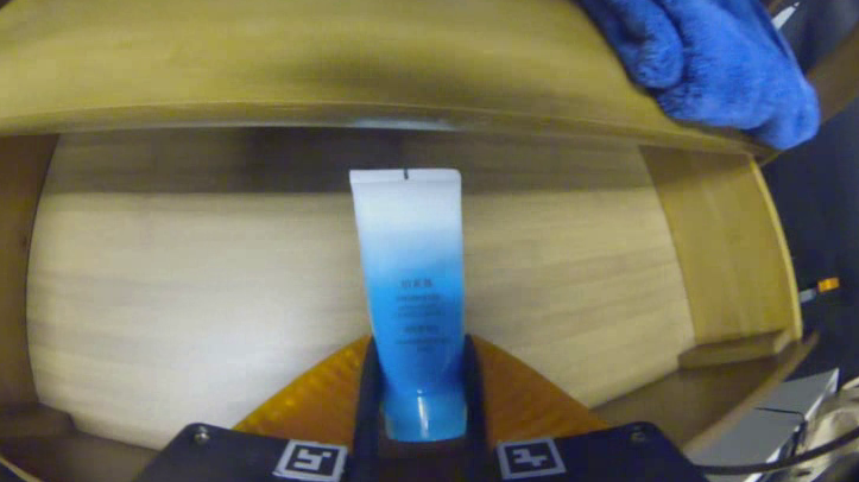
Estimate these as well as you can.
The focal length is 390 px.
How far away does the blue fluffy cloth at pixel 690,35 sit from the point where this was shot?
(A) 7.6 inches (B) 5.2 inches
B
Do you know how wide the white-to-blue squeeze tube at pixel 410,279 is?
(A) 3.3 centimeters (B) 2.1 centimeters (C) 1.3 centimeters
A
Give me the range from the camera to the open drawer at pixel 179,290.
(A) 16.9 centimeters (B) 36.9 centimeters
A
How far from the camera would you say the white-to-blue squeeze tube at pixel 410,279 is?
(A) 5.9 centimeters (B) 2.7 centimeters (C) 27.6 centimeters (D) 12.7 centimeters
D
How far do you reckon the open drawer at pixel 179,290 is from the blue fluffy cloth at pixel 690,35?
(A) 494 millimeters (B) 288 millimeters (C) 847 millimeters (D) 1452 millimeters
B
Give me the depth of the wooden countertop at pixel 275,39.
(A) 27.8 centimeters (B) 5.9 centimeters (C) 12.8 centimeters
C
